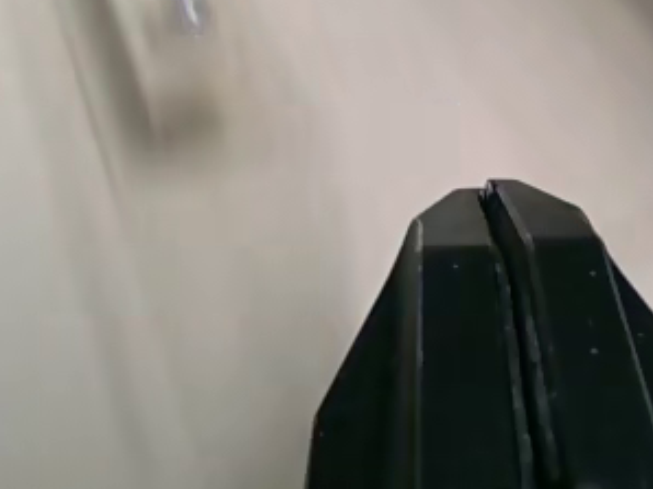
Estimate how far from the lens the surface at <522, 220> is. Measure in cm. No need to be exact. 8 cm.
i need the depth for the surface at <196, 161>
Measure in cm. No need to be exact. 17 cm.
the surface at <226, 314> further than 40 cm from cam No.
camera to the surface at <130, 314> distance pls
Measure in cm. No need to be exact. 16 cm.
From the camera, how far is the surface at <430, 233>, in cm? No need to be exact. 8 cm.
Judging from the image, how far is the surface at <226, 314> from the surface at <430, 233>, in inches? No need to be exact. 3 in.
